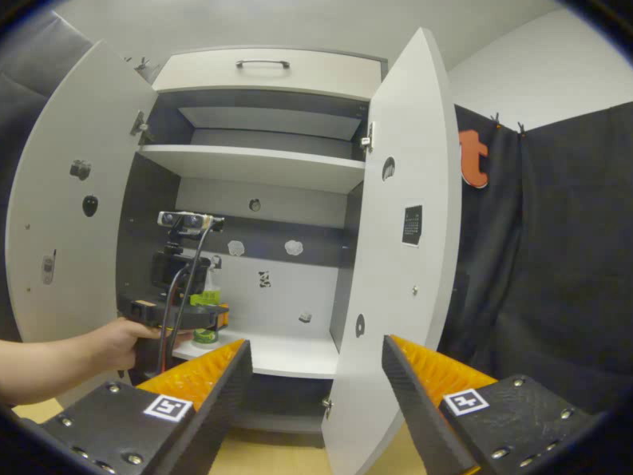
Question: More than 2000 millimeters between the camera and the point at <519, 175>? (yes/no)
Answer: No.

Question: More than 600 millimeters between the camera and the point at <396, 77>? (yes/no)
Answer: No.

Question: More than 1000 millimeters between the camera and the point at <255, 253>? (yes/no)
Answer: No.

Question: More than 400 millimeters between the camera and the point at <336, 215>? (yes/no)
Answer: Yes.

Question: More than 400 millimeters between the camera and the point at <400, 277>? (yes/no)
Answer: No.

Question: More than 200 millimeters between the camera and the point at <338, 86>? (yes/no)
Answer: Yes.

